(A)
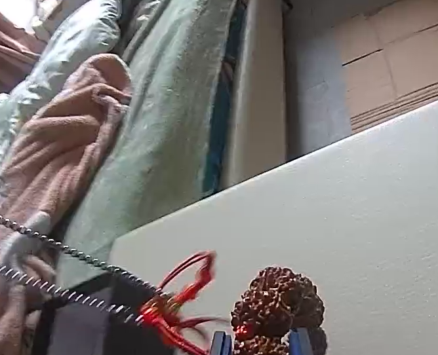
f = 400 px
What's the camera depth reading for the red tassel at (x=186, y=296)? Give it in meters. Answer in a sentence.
Along the camera's viewing axis, the red tassel at (x=186, y=296) is 0.269 m out.

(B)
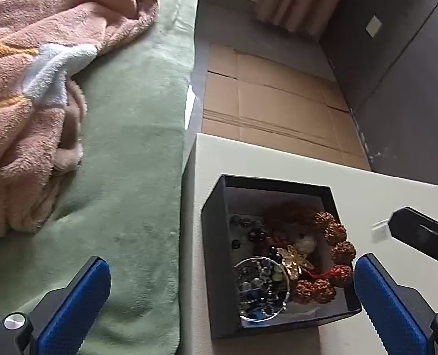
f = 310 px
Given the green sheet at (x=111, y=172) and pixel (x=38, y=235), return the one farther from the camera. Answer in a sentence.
For the green sheet at (x=111, y=172) versus pixel (x=38, y=235), the deeper object is the green sheet at (x=111, y=172).

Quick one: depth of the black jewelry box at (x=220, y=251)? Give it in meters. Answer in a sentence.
Measured from the camera, the black jewelry box at (x=220, y=251) is 0.217 m away.

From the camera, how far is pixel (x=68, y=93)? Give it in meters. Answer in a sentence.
Measured from the camera, pixel (x=68, y=93) is 0.264 m away.

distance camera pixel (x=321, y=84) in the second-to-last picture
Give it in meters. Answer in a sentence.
The range from the camera to pixel (x=321, y=84) in the second-to-last picture is 1.112 m.

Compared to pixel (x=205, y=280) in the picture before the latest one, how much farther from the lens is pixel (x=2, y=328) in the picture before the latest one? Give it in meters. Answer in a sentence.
The depth of pixel (x=2, y=328) in the picture before the latest one exceeds that of pixel (x=205, y=280) in the picture before the latest one by 0.127 m.

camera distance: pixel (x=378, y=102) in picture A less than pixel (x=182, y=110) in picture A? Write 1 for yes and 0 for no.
0

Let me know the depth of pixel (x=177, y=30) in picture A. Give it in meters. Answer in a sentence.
Along the camera's viewing axis, pixel (x=177, y=30) in picture A is 0.743 m out.

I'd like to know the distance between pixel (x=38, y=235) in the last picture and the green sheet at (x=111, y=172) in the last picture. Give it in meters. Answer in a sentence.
Measured in 3D, the distance from pixel (x=38, y=235) in the last picture to the green sheet at (x=111, y=172) in the last picture is 0.094 m.

